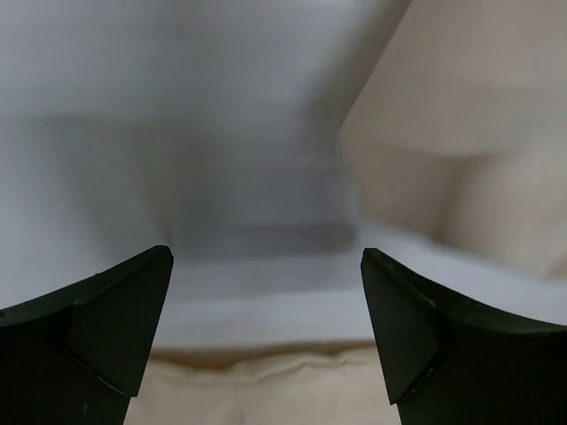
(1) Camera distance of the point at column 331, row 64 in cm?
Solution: It's roughly 11 centimeters from the lens.
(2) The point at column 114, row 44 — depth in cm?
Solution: It's about 10 centimeters away.
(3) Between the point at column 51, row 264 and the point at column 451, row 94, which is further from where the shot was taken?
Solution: The point at column 51, row 264 is farther.
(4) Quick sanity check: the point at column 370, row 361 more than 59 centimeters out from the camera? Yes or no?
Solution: no
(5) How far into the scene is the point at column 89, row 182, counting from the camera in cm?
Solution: The point at column 89, row 182 sits about 13 centimeters away.
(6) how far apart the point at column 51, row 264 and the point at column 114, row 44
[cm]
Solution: Roughly 11 centimeters in a straight line.
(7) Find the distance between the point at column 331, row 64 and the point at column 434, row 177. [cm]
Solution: 6 centimeters
